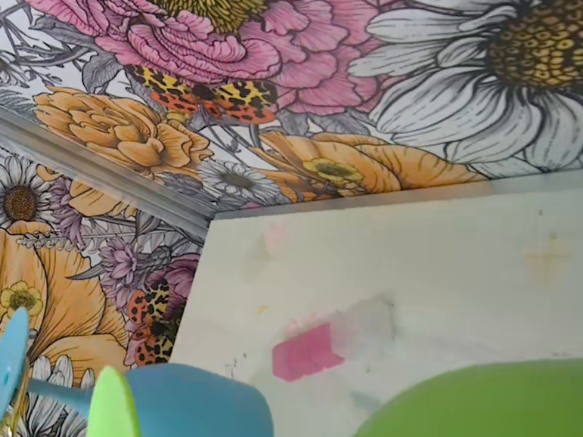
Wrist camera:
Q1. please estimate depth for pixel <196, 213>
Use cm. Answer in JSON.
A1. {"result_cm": 88.3}

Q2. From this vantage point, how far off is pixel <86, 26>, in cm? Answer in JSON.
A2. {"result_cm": 44.9}

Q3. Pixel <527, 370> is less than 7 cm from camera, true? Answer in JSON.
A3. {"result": false}

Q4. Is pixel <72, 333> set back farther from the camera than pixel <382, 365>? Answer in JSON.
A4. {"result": true}

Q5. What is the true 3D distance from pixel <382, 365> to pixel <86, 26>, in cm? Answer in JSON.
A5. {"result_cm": 40.4}

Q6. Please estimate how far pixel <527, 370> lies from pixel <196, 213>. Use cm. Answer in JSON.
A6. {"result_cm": 75.4}

